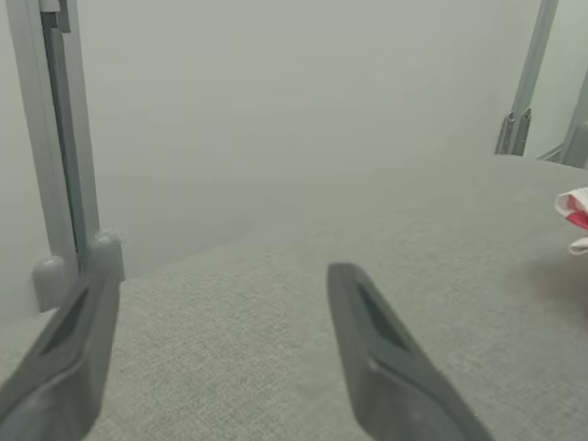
Measured from the camera, the farther of pixel (520, 55) and pixel (11, 157) is pixel (520, 55).
Along the camera's viewing axis, pixel (103, 307) is 8 cm out.
The depth of pixel (336, 13) is 74 cm.
The actual distance between pixel (436, 132) and pixel (11, 157) is close to 78 cm.
